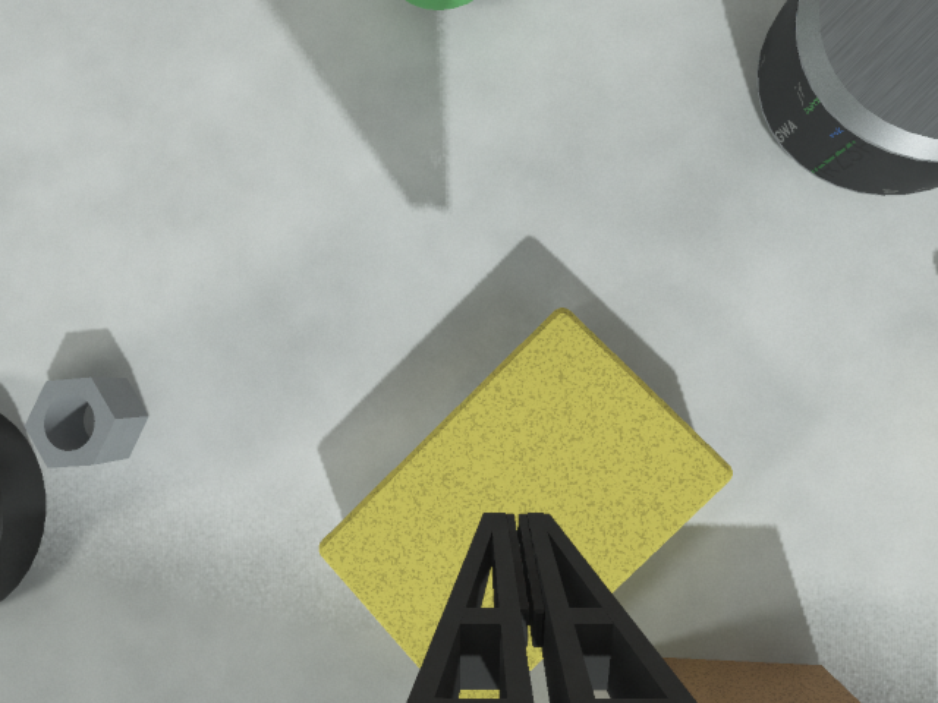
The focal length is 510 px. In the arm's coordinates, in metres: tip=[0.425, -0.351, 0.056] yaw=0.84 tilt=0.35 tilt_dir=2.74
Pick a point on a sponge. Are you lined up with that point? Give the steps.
Sponge: at (522, 459)
Where the gripper would land: (519, 477)
Gap right in the image ≈ 0.001 m
Gap up in the image ≈ 0.006 m
Image right, in the arm's axes = (cos(yaw), sin(yaw)) = (cos(0.84), sin(0.84)) = (0.667, 0.745)
Image up, in the arm's axes = (-sin(yaw), cos(yaw)) = (-0.745, 0.667)
Move = gap right × image right + gap up × image up = 0.001 × (0.667, 0.745) + 0.006 × (-0.745, 0.667) = (-0.004, 0.005) m
Target = tip + move = (0.425, -0.351) + (-0.004, 0.005) = (0.421, -0.346) m
Length of the move = √((-0.004)² + 0.005²) = 0.006 m
Lined up (within 0.02 m)? 0.006 < 0.02, so yes
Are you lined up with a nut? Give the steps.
Nut: at (68, 426)
Where the gripper would land: (519, 477)
Gap right in the image ≈ -0.175 m
Gap up in the image ≈ 0.012 m
Image right, in the arm's axes = (cos(yaw), sin(yaw)) = (cos(0.84), sin(0.84)) = (0.667, 0.745)
Image up, in the arm's axes = (-sin(yaw), cos(yaw)) = (-0.745, 0.667)
Move = gap right × image right + gap up × image up = -0.175 × (0.667, 0.745) + 0.012 × (-0.745, 0.667) = (-0.126, -0.122) m
Target = tip + move = (0.425, -0.351) + (-0.126, -0.122) = (0.299, -0.473) m
Length of the move = √((-0.126)² + (-0.122)²) = 0.175 m
Lined up (within 0.02 m)? 0.175 ≥ 0.02, so no
